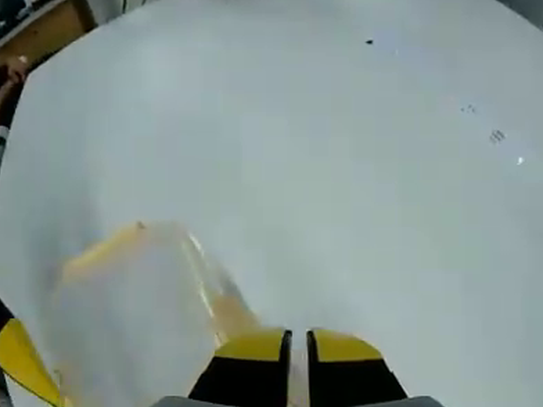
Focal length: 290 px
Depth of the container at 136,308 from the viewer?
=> The camera is 20.3cm from the container at 136,308.
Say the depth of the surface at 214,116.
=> The surface at 214,116 sits about 29.4cm away.
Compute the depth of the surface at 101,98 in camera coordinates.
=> About 34.7cm from the camera.
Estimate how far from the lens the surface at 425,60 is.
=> Close to 32.2cm.
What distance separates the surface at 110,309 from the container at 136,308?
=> My estimate is 2.7cm.
